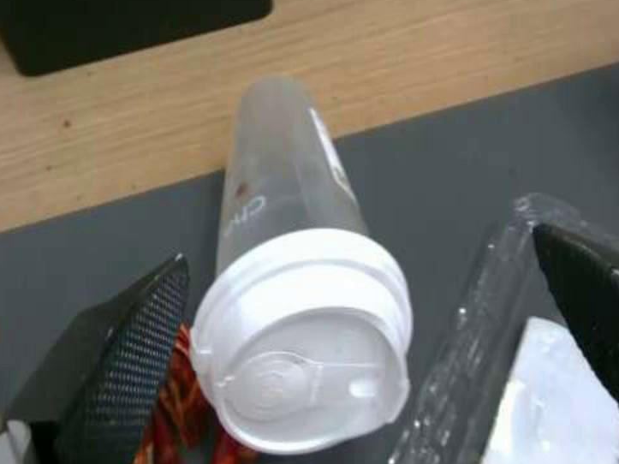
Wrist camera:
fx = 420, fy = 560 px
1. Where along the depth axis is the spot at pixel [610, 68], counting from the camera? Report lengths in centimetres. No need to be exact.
36 cm
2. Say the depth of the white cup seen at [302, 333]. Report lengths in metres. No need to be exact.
0.14 m
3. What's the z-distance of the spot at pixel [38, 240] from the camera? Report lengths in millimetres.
285 mm
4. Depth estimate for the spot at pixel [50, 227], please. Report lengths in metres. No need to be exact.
0.29 m
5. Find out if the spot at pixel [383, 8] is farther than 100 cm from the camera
no
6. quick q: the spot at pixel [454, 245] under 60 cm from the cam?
yes
